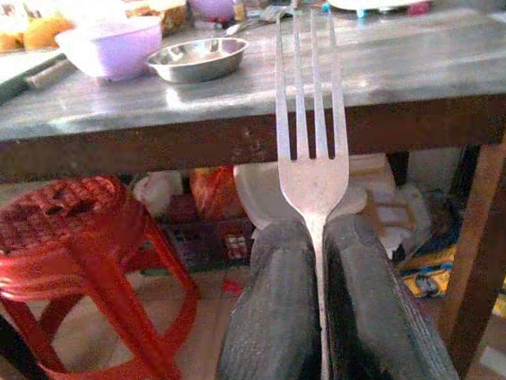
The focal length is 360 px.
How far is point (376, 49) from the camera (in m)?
0.519
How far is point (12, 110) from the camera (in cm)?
50.1
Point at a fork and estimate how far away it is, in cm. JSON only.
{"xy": [314, 183], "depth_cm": 11.4}
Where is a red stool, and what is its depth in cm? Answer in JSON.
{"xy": [74, 234], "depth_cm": 66.1}
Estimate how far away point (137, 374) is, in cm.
85.4
